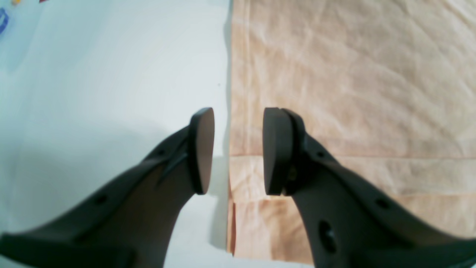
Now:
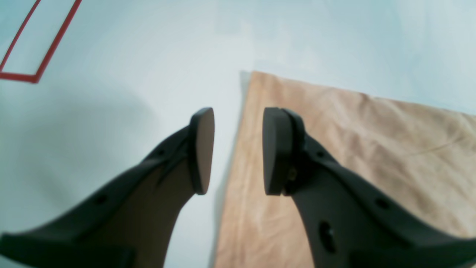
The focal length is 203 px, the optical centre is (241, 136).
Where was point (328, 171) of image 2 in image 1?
on the gripper
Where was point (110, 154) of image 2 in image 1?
[139, 22]
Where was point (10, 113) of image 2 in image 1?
[62, 17]
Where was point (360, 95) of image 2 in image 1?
out of view
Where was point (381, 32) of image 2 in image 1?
out of view
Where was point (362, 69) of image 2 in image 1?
out of view
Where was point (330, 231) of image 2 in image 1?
on the gripper
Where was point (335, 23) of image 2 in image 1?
out of view
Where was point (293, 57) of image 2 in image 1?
out of view
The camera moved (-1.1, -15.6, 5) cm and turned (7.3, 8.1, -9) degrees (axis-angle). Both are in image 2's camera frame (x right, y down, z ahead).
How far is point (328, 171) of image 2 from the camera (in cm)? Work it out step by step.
In image 1: it moves with the camera, so can't triangulate
Depth ≈ 7.3 cm
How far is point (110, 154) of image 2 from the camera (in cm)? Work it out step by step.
In image 1: (139, 22)
Lens distortion: small
Corrected for the turn = (139, 22) rotated by (-7.3, -8.1, 9) degrees = (127, 30)
Parallax in y = 30 - 154 = -124 px
Pixels from centre = 30 - 136 = -106 px
Depth = (focal length · move down - pixels from centre · move ahead) / parallax = (203 · (-15.6) - (-106) · 5) / (-124) = (-3166.8 - (-530)) / (-124) = -2636.8 / (-124) = 21.3 cm
